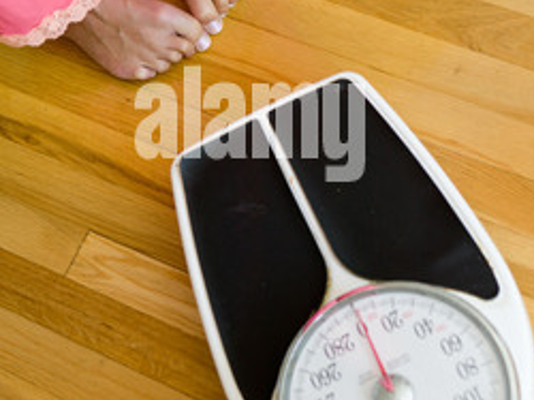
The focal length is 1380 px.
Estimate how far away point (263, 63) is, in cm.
146.0
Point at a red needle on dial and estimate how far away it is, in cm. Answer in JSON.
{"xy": [374, 351], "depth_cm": 118.1}
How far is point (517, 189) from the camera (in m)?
1.363
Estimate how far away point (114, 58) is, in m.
1.455
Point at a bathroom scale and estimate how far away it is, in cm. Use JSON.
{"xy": [359, 313], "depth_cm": 120.1}
